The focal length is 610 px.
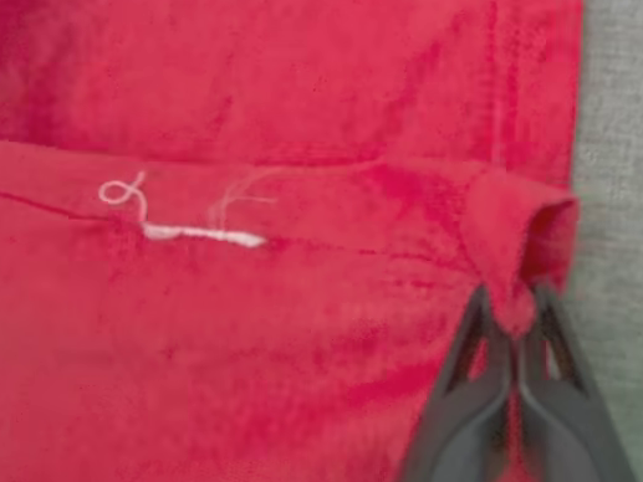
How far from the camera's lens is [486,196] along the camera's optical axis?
103mm

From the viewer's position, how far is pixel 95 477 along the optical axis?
13.6 centimetres

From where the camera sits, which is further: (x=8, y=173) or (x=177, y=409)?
(x=8, y=173)

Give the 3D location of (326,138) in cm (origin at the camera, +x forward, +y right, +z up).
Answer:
(13.2, 0.1, 2.1)

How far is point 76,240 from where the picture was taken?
0.146 metres

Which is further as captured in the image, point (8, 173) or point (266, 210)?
point (8, 173)

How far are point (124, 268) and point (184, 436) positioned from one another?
36 millimetres

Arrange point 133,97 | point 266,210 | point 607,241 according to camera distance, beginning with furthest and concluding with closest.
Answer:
point 133,97 > point 266,210 > point 607,241

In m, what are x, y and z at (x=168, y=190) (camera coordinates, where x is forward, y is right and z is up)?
(0.139, -0.030, 0.010)

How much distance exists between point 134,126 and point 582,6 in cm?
10.0

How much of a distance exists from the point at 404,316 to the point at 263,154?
0.048 metres

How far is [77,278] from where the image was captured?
5.68 inches

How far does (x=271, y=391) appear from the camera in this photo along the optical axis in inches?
4.90

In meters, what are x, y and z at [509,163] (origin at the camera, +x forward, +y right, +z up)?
(0.114, 0.035, 0.015)

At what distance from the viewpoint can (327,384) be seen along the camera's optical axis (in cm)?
12.0

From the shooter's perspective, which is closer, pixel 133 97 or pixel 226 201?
pixel 226 201

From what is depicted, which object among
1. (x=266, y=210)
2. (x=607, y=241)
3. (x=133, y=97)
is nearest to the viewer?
(x=607, y=241)

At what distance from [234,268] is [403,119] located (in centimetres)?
4.5

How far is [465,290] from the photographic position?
10.9cm

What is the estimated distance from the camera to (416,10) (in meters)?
0.130

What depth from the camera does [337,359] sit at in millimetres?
119

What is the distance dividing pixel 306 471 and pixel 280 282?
36 millimetres

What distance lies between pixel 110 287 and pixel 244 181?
0.035 m
